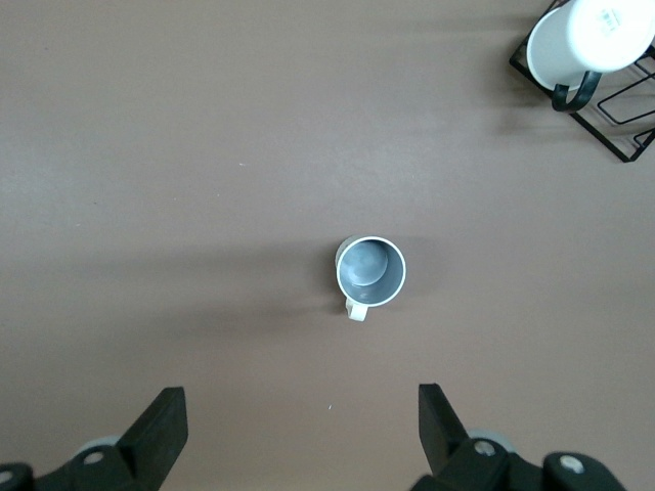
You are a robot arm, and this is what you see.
* **the cup @ (372, 268) separation from fingertips:** 40.1 centimetres
